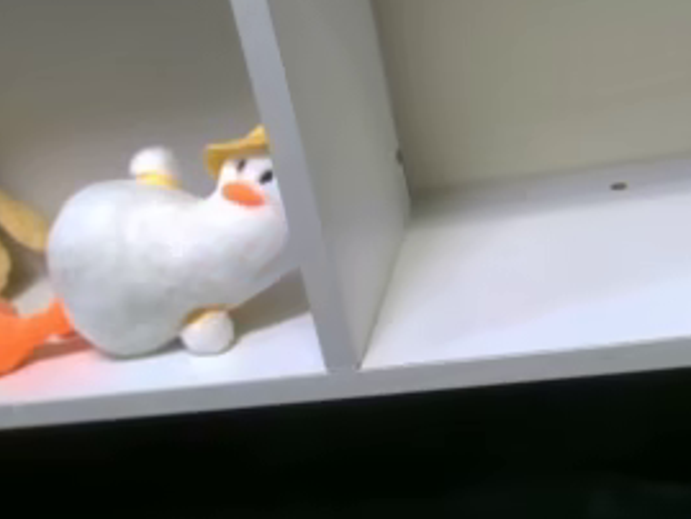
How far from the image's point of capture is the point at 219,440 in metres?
0.418

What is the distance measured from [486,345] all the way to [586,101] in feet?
0.661

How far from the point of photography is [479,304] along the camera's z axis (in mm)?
345

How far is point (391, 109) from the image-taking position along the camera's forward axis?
1.517 ft

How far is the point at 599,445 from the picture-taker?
0.353 m

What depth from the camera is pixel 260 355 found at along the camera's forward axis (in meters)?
0.341

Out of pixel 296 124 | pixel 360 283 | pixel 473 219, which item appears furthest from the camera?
pixel 473 219

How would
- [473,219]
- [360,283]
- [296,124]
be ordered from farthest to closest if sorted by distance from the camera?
[473,219] → [360,283] → [296,124]

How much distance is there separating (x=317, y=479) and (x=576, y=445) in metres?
0.117

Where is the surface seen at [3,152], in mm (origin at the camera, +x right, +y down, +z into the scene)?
(-190, -58, 478)

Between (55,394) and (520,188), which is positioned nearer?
(55,394)

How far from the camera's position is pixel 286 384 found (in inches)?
12.72

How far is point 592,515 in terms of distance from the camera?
319 millimetres

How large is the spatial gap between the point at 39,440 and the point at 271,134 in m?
0.258

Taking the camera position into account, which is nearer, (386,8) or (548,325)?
(548,325)

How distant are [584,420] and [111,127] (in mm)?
294

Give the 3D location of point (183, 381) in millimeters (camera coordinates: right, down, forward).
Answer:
(-65, 49, 335)

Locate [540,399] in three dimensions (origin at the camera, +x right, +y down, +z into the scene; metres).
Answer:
(0.092, 0.066, 0.387)

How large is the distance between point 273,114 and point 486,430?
0.590 ft

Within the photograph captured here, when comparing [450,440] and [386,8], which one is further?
[386,8]

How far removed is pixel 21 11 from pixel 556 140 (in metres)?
0.292

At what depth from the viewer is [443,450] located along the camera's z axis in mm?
374

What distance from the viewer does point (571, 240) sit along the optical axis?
0.388m
